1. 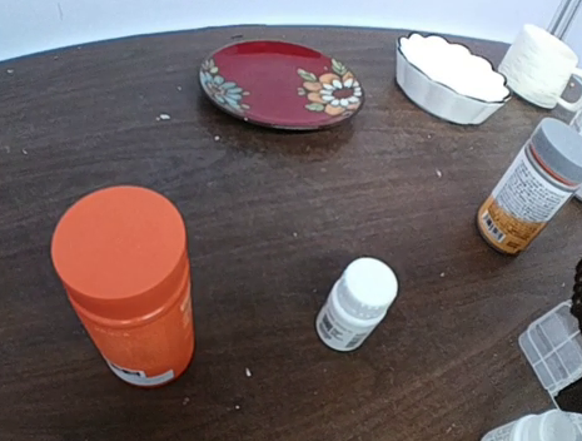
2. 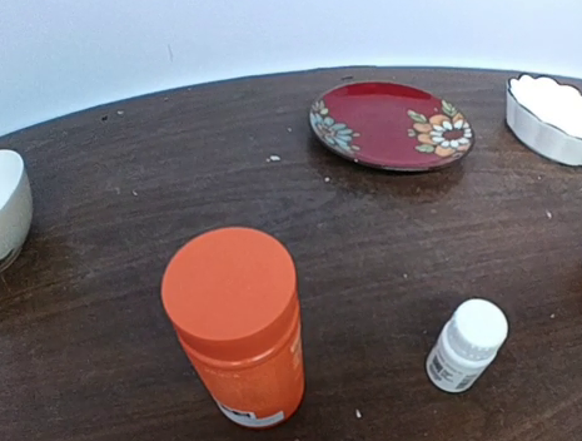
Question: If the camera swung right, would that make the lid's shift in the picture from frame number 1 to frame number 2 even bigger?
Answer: no

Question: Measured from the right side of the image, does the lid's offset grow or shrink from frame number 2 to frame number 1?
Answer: grow

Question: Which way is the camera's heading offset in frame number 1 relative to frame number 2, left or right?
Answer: right

